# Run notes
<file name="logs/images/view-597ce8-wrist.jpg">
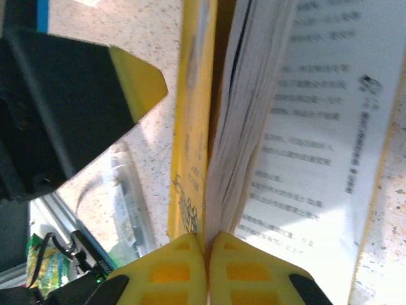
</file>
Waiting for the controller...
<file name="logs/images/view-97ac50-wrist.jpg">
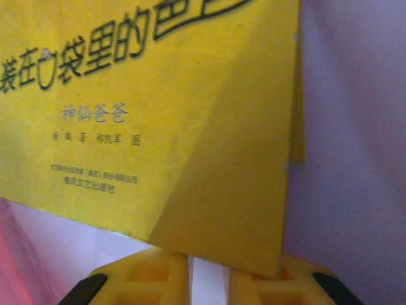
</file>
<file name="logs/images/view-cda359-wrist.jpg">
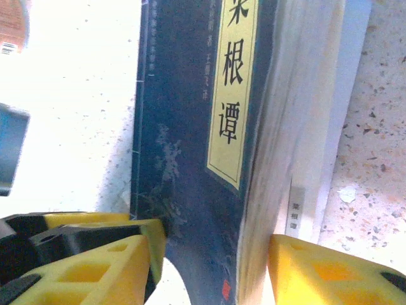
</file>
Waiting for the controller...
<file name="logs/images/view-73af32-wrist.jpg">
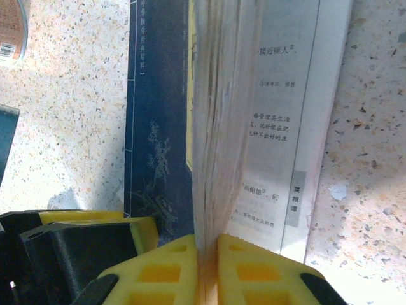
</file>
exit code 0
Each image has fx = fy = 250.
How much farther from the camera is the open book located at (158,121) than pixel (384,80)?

2.3 inches.

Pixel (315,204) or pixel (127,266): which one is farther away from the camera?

Pixel (315,204).

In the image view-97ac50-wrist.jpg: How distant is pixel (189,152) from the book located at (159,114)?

0.6 inches.

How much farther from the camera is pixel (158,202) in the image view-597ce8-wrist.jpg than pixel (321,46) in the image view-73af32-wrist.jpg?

5.3 inches.

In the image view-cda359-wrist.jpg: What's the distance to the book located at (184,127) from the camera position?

5.5 inches.

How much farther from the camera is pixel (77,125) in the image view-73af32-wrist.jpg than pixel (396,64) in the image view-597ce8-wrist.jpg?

4.0 inches.

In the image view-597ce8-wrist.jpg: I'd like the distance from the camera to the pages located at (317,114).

5.8 inches.

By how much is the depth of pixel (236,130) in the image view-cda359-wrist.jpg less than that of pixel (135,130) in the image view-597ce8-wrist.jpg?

6.5 inches.

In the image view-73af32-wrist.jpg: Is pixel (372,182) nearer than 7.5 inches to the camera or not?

Yes.

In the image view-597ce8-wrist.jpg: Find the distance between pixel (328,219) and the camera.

5.9 inches.

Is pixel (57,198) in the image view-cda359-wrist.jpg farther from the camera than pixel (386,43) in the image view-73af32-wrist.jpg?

Yes.

